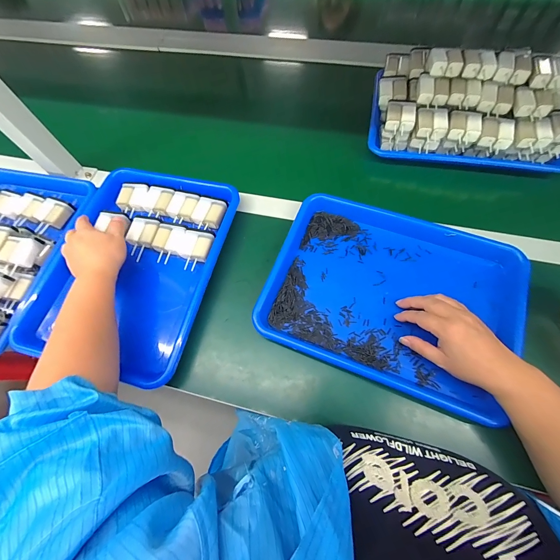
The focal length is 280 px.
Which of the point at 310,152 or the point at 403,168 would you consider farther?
the point at 310,152

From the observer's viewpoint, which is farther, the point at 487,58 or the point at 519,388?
the point at 487,58

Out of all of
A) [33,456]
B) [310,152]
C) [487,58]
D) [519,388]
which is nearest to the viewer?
[33,456]

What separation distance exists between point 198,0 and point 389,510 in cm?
157.7

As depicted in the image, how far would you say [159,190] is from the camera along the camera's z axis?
48.5cm

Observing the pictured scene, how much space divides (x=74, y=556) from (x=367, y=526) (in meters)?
0.19

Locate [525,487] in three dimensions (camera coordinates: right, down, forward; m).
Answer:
(0.277, 0.234, 0.317)

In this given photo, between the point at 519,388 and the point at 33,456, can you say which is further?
the point at 519,388

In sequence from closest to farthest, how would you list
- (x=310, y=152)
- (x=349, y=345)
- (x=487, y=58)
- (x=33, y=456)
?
(x=33, y=456), (x=349, y=345), (x=487, y=58), (x=310, y=152)

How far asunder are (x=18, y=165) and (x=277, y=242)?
69.2 cm

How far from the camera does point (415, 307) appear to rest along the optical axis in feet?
1.21

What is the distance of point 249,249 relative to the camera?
463 millimetres

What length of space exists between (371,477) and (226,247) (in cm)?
35.5

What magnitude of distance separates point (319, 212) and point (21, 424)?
0.43 metres

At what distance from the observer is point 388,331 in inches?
15.20

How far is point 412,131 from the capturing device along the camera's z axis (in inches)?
18.75

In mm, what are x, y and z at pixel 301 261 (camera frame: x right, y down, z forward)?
(33, -30, 439)

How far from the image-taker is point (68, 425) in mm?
233

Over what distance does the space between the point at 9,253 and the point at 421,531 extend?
613mm

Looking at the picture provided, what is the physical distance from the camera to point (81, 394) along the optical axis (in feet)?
0.87

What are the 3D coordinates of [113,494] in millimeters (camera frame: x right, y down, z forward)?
(-111, 143, 186)

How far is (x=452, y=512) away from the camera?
0.24 m

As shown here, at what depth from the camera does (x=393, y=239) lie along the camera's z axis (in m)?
0.44
